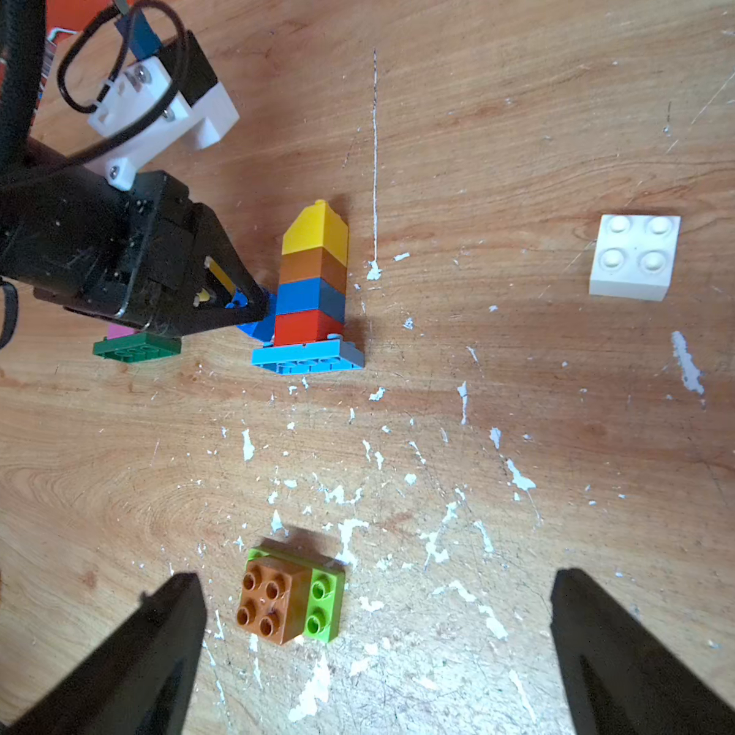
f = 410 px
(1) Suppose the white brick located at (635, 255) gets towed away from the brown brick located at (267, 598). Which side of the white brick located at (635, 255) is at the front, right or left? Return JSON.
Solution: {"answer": "right"}
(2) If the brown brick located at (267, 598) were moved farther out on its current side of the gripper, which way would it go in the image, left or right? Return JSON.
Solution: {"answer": "left"}
